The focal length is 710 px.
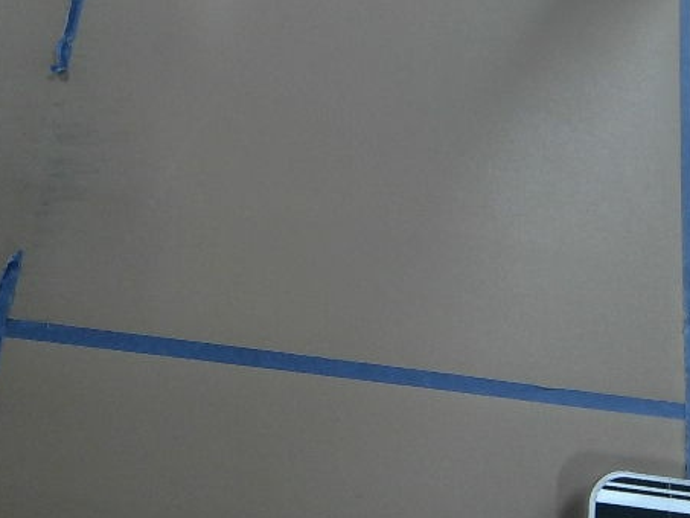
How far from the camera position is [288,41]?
44.5cm

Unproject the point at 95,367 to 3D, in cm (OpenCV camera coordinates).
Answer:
(-13.2, 5.8, 38.2)

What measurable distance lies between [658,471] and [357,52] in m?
0.313

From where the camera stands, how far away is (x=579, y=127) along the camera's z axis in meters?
0.458

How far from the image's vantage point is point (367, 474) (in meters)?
0.385

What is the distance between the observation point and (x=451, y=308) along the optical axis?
415mm

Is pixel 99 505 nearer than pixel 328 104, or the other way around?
pixel 99 505

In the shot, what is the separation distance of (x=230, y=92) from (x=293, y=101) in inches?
1.47

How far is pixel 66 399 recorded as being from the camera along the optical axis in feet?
1.232

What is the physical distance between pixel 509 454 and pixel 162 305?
212 mm

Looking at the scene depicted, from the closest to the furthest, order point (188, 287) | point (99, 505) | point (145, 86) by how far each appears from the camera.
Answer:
point (99, 505)
point (188, 287)
point (145, 86)

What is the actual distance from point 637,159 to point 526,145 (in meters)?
0.076

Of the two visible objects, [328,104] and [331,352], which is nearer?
[331,352]

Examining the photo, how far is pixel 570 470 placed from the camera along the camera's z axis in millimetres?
400

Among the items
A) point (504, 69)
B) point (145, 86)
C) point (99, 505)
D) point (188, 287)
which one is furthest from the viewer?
point (504, 69)

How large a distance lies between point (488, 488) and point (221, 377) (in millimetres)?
161

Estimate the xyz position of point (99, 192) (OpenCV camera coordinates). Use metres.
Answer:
(-0.137, -0.037, 0.406)

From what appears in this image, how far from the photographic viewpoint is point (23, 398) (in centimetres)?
37.3

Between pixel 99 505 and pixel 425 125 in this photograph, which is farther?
pixel 425 125

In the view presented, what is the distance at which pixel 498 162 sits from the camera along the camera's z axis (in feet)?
1.454

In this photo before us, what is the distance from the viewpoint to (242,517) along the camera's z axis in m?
0.371

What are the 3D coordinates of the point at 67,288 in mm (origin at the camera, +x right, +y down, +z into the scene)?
(-149, 16, 390)

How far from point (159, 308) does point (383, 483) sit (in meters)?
0.156
